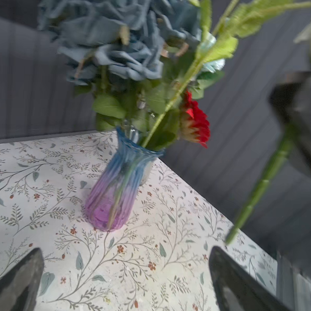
From the look of it, the vase at column 116, row 189 is 33.4 cm from the camera.
Between the spot at column 13, row 257 and the spot at column 106, row 260, the greater distance from the camera belongs to the spot at column 106, row 260.
A straight line from the spot at column 257, row 112 to the vase at column 116, row 189 would be 52.8 cm long.
From the look of it, the spot at column 271, row 54 is 59.0 cm from the camera.
The camera depth at the spot at column 47, row 267 is 27.4 cm.
